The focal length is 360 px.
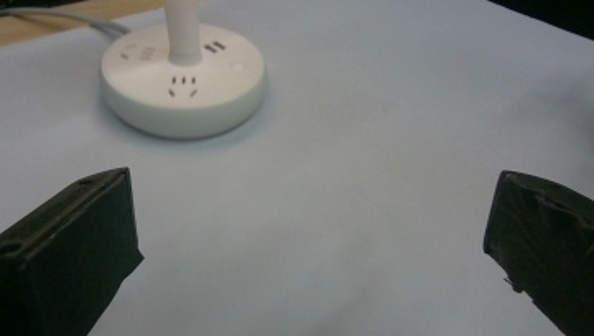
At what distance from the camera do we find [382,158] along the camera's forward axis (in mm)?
255

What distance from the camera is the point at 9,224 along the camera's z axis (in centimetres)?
17.7

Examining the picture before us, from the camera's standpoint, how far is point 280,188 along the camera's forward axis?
0.729 feet

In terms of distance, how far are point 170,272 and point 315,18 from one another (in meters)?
0.321

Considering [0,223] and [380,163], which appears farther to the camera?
[380,163]

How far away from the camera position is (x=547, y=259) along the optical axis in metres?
0.073

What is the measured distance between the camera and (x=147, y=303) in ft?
0.532

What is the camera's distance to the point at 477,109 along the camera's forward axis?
317 millimetres

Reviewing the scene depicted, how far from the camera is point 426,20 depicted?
43.3cm

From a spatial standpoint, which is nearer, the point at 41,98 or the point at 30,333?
the point at 30,333

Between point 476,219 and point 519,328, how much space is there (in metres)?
0.066

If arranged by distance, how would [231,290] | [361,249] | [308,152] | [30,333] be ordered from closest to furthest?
[30,333] < [231,290] < [361,249] < [308,152]

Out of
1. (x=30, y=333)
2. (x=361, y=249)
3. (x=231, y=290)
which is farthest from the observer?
(x=361, y=249)

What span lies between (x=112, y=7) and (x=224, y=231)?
334 mm

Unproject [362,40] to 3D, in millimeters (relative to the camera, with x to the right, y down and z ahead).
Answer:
(68, -133, 376)

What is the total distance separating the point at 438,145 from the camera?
275 millimetres

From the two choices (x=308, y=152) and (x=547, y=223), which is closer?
(x=547, y=223)

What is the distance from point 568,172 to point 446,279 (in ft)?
0.504

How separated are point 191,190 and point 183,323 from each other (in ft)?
0.256

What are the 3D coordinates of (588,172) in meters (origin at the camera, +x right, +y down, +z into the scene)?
(0.217, 0.003, 0.278)

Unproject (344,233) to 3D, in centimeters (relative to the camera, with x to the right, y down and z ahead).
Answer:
(2.7, 3.7, 20.7)

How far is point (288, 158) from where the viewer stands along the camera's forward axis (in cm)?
24.1

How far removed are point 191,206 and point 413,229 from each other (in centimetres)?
13.1
